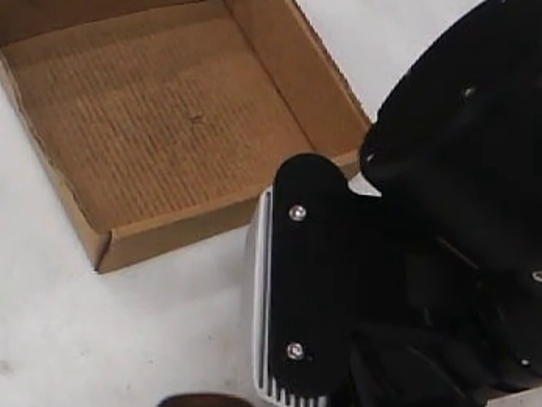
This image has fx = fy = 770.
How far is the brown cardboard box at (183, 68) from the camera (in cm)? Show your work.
True span ≈ 16.1 cm
Endpoints: (35, 139), (301, 12)
Apparent span = √((301 − 35)² + (139 − 12)²) = 295 px
Distance = focal length × true span / apparent span = 770 × 16.1 / 295 = 42.0 cm
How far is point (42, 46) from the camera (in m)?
0.42
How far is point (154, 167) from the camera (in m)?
0.40
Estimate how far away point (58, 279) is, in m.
0.36
